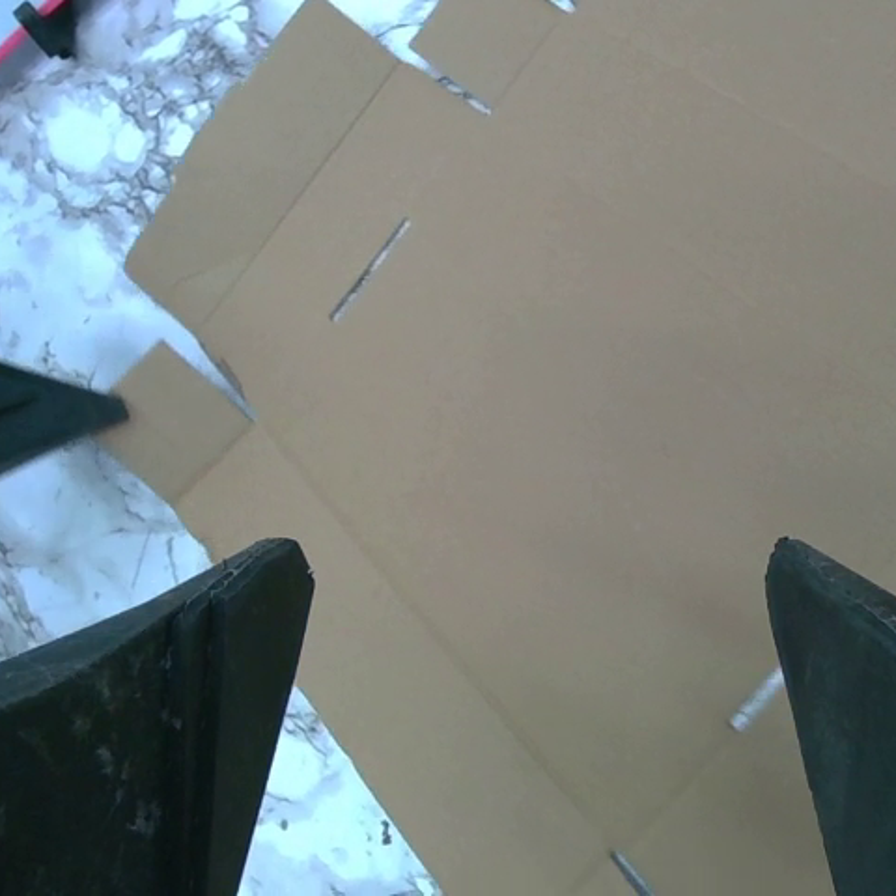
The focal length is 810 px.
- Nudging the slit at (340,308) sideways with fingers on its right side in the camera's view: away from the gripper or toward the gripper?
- away from the gripper
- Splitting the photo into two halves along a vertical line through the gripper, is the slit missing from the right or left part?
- right
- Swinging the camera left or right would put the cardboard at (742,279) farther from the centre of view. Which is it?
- left
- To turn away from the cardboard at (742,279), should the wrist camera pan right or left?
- left
